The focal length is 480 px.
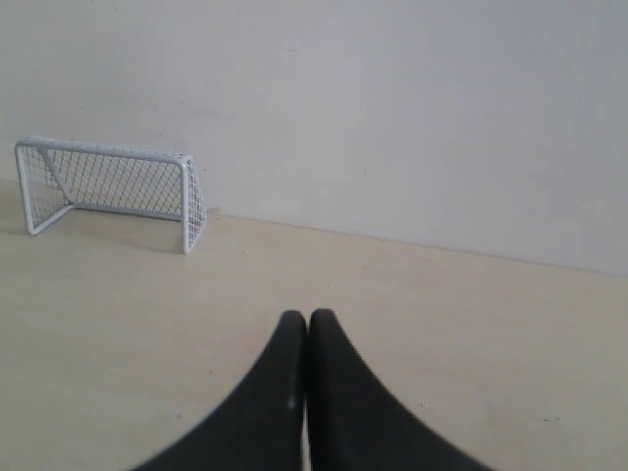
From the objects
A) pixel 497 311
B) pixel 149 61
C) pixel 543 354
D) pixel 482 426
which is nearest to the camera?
pixel 482 426

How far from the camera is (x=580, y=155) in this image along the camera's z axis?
1.968 feet

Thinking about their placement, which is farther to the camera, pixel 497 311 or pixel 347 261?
pixel 347 261

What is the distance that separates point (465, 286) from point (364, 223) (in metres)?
0.16

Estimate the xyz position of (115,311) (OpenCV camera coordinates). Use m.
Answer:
(-0.203, 0.099, 0.502)

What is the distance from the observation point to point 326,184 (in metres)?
0.68

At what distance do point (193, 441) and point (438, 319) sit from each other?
20.12 inches

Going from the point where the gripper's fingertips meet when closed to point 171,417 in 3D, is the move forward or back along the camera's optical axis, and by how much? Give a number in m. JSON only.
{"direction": "forward", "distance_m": 0.270}

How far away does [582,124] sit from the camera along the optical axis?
58.2 cm

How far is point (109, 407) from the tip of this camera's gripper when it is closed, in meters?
0.34

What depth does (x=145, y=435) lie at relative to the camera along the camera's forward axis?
0.37 m

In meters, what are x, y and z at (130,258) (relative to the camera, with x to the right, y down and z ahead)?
(-0.224, 0.052, 0.596)

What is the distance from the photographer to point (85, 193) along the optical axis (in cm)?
70.8

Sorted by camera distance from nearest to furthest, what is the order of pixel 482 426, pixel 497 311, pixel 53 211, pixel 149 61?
pixel 482 426, pixel 497 311, pixel 149 61, pixel 53 211

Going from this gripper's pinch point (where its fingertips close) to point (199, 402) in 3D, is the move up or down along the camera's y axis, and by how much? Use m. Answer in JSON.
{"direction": "down", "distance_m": 0.124}

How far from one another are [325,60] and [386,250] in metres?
0.27

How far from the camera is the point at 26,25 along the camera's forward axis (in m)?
0.64

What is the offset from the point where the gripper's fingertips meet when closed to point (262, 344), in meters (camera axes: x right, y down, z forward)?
(-0.049, 0.095, 0.357)

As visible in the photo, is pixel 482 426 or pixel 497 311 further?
pixel 497 311

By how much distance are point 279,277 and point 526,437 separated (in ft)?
1.00

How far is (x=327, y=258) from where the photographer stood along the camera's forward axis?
0.64 meters

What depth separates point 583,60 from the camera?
550 millimetres

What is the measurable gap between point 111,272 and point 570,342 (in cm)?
51.9

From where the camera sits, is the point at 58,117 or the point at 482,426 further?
the point at 58,117

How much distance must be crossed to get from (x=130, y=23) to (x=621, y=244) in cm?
70.0

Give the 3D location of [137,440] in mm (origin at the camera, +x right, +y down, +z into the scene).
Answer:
(-132, 169, 368)

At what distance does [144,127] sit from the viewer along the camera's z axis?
683 mm
